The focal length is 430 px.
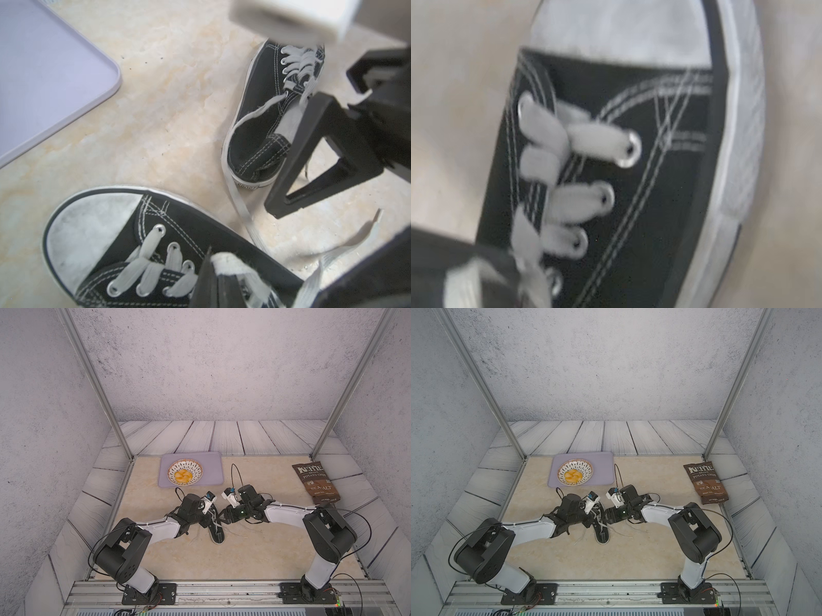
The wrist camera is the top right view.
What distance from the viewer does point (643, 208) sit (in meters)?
0.125

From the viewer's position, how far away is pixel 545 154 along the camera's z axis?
0.426 feet

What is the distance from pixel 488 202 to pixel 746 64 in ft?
0.291

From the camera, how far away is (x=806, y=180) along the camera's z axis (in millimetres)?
136

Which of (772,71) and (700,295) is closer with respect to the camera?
(700,295)

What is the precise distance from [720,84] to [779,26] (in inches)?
1.63

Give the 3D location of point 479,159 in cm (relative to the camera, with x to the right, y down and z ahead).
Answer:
(-6.6, 0.3, 20.0)

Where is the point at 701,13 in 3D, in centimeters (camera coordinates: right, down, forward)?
(2.2, -3.4, 13.0)

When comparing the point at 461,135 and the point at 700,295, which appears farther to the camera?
the point at 461,135

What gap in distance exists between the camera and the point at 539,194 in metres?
0.129

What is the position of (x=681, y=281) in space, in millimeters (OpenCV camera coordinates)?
(17, 33, 117)

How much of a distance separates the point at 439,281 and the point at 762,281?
95mm

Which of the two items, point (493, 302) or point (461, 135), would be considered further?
point (461, 135)

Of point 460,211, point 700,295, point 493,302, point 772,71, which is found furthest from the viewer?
point 460,211

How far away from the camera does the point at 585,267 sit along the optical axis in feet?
0.422

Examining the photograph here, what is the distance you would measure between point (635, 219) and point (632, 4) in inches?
2.38

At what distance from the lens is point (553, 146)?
0.431ft

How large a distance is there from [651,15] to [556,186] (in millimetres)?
54

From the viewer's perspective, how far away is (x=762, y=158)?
0.143 m

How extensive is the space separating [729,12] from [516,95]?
6.7cm

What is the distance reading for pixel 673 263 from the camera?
11.7cm

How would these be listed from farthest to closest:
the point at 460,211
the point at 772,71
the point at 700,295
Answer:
the point at 460,211 > the point at 772,71 > the point at 700,295

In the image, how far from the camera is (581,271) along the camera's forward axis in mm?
129
